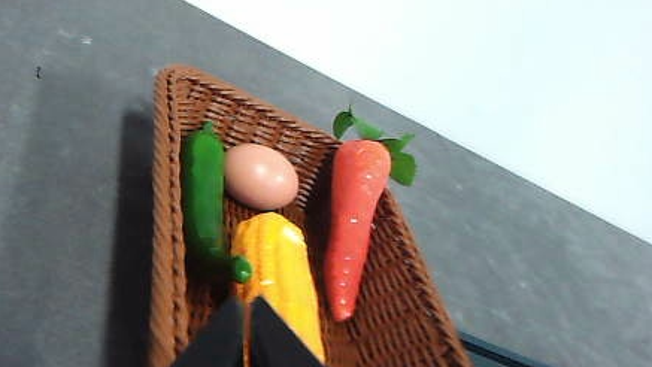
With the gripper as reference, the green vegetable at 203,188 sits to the left.
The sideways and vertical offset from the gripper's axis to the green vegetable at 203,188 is 2.8 centimetres left and 9.7 centimetres down.
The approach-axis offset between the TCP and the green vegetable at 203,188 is 28.1 centimetres.
